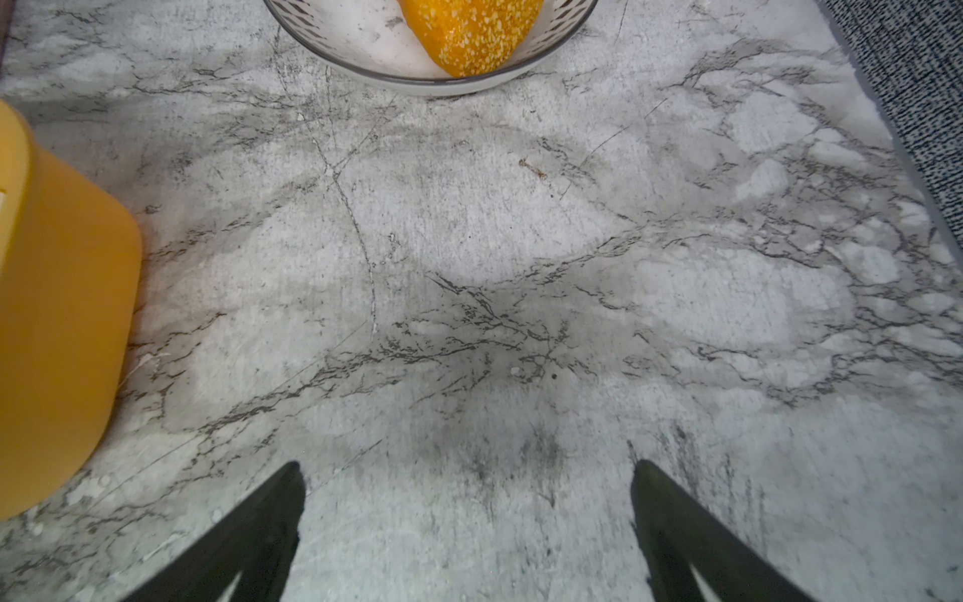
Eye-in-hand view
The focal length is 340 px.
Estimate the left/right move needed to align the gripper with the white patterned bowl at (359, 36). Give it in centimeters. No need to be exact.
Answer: Best guess: 7 centimeters to the left.
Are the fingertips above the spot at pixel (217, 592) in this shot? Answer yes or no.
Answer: Yes.
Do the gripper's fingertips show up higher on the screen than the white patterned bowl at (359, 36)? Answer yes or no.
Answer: No.
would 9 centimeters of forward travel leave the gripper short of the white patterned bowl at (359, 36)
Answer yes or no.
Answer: yes
